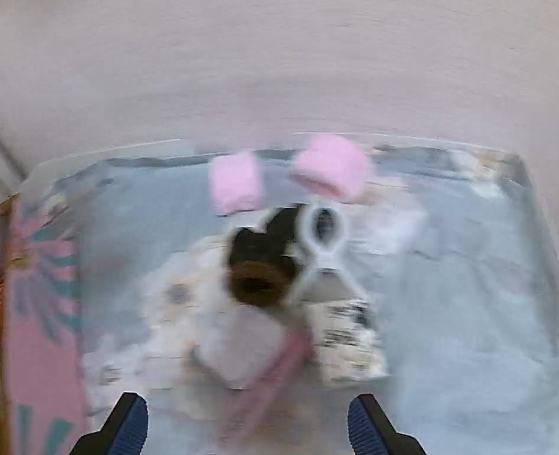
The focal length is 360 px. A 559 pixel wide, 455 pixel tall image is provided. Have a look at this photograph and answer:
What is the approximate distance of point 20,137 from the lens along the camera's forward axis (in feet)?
1.214

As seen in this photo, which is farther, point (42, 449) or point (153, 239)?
point (153, 239)

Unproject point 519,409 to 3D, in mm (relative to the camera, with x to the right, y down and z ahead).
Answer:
(168, 111, 184)

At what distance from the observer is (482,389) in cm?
20.1

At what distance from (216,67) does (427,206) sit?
22.6 cm

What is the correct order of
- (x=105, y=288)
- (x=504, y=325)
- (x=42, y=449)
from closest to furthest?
(x=42, y=449), (x=504, y=325), (x=105, y=288)

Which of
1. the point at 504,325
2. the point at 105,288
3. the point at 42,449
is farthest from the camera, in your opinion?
the point at 105,288

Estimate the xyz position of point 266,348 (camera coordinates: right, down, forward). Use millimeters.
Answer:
(-9, 85, 246)

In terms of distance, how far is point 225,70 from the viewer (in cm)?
31.5

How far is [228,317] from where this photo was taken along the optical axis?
0.269 m

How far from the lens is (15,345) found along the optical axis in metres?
0.192

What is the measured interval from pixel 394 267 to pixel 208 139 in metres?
0.234

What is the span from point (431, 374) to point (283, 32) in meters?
0.284

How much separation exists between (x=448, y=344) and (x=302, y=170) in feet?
0.635

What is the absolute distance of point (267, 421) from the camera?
215mm

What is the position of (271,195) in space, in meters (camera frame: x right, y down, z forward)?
(-0.007, -0.031, 0.350)

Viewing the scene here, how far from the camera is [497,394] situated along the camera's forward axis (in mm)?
196

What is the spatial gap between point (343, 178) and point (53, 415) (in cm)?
30.4

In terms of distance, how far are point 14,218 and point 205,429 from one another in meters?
0.234

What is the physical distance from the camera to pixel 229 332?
0.848 ft

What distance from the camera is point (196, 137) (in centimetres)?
38.2

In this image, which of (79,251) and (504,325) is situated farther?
(79,251)

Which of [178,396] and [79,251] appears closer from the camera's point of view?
[178,396]
